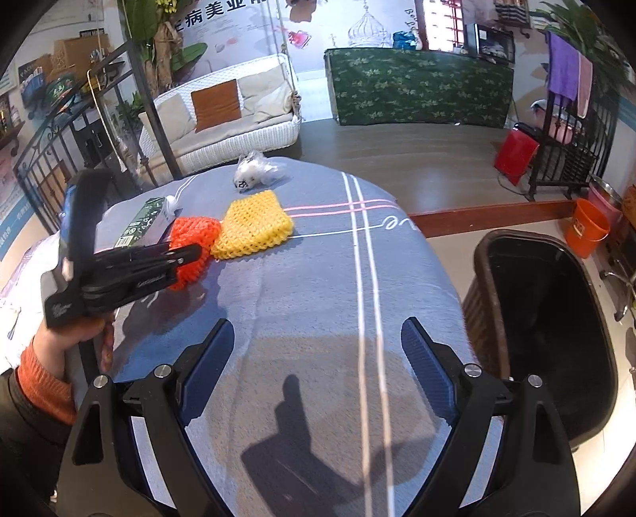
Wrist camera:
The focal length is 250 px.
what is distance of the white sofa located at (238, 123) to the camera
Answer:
127.5 cm.
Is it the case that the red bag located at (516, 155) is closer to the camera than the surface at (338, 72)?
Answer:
yes
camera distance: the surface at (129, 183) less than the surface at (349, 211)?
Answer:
no
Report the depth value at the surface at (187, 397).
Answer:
6.1 cm or so.
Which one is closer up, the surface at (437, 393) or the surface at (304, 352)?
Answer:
The surface at (437, 393), by the look of it.
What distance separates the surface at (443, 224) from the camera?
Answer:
Approximately 104.0 cm.
